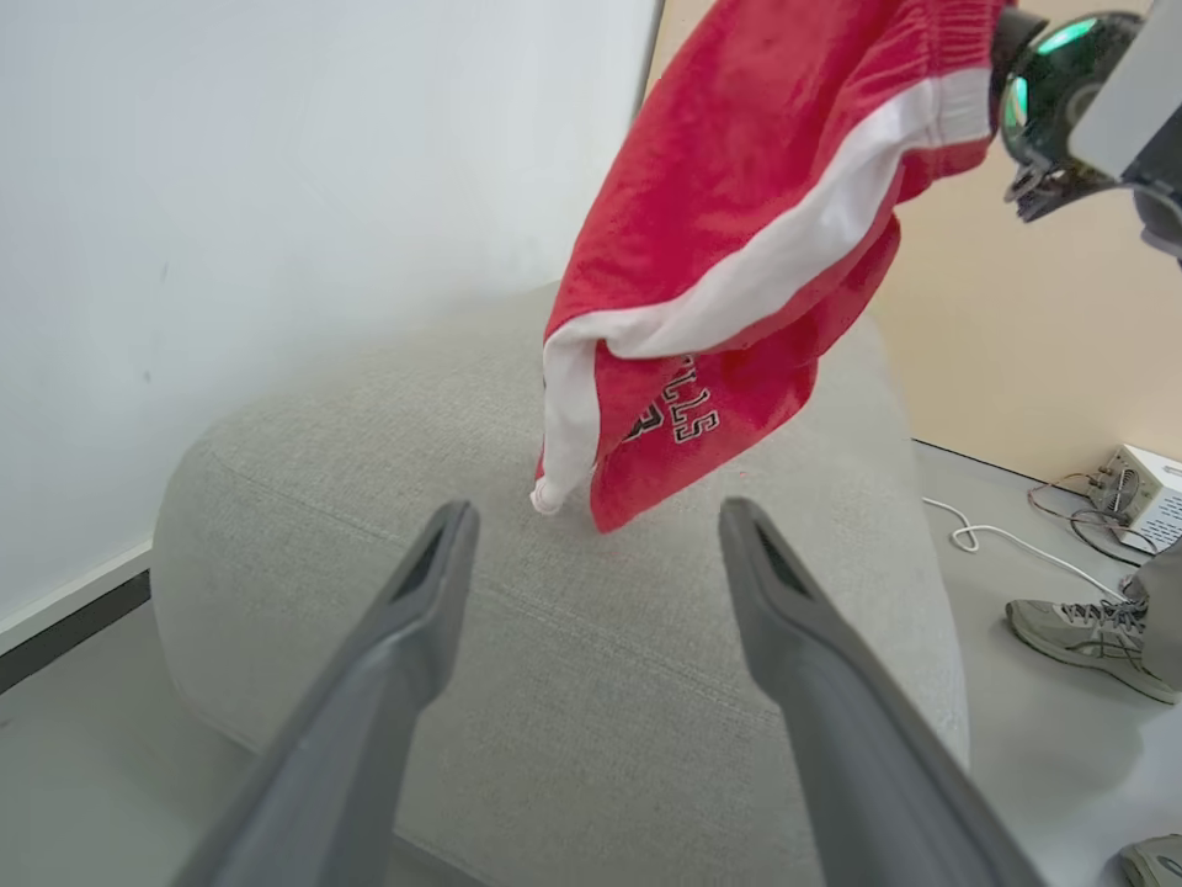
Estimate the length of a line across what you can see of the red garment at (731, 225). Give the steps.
Real span ~ 11.1 cm
Edges: (623, 147), (856, 317)
Span in the image = sqrt((856 - 623)**2 + (317 - 147)**2) = 288 px
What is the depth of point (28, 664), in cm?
55.2
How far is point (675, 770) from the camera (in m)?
0.310
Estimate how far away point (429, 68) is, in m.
0.762
